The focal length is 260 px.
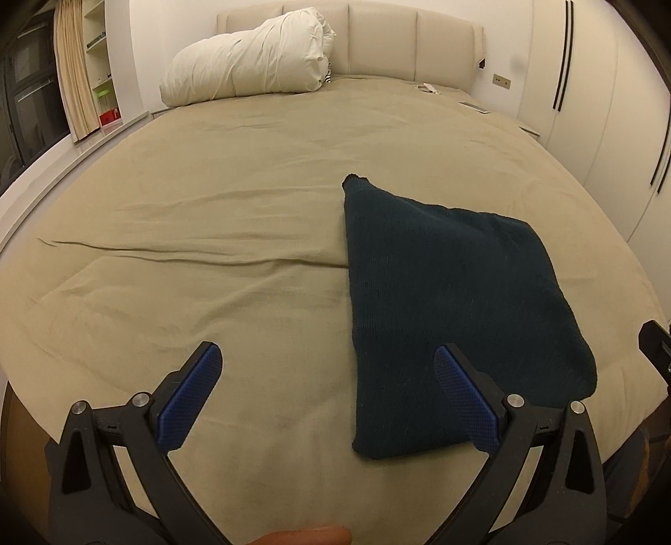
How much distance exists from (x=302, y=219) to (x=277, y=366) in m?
0.18

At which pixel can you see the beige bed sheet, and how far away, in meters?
(210, 235), 0.293 meters

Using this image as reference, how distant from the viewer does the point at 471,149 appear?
1.684ft

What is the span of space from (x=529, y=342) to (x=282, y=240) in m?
0.28

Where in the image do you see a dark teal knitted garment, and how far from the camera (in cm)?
(453, 302), 21.5 cm

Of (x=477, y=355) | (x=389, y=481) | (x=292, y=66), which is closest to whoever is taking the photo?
(x=389, y=481)

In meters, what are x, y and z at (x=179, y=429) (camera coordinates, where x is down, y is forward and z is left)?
(0.053, 0.062, 0.050)

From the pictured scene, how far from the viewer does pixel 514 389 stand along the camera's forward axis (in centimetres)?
15.7

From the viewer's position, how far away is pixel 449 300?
21.6 cm

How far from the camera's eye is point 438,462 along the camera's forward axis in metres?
0.13

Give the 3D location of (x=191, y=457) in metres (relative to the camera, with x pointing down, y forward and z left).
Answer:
(0.138, 0.129, 0.100)

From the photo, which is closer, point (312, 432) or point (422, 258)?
point (312, 432)

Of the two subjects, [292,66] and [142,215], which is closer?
[142,215]

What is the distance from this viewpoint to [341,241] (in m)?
0.28

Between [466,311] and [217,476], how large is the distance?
24.5 centimetres

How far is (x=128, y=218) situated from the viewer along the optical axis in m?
0.33

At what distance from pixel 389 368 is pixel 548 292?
0.23m

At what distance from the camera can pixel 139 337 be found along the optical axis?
0.20m

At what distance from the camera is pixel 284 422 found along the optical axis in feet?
0.52
